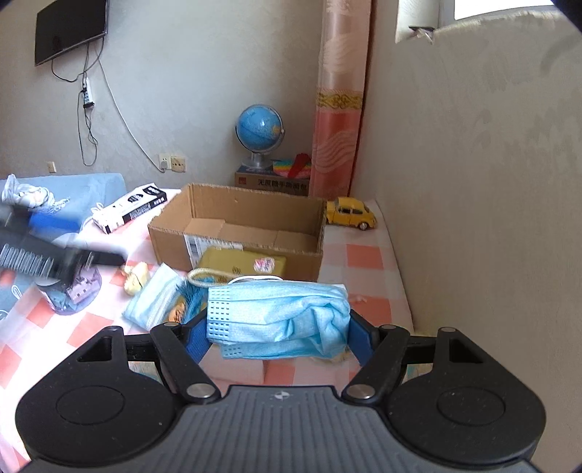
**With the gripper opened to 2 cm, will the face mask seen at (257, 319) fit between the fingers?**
no

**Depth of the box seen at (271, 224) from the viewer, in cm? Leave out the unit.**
43.9

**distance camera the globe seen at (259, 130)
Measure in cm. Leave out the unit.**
104.4

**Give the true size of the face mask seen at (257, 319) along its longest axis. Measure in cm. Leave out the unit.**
6.2

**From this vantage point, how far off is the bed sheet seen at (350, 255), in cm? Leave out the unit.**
41.2

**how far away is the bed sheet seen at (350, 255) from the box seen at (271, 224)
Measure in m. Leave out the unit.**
0.135

